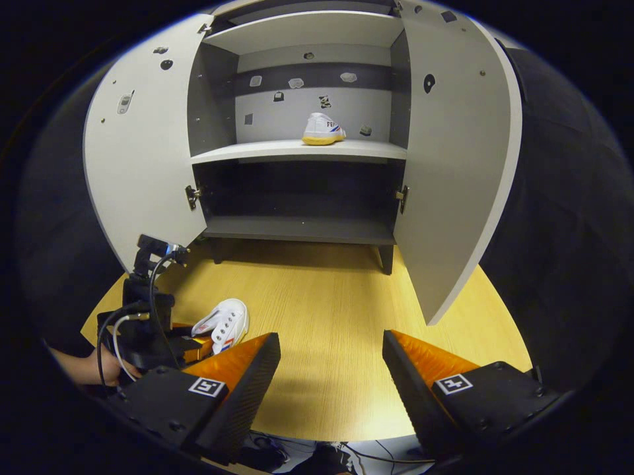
what depth is the spot at (288,207) at
Measure in cm. Leave out the unit.
58.9
Figure out whether the spot at (506,209) or the spot at (487,167) is nearer the camera.
spot at (487,167)
Which object, the spot at (350,196) or the spot at (409,384), has more distance to the camera?
spot at (350,196)
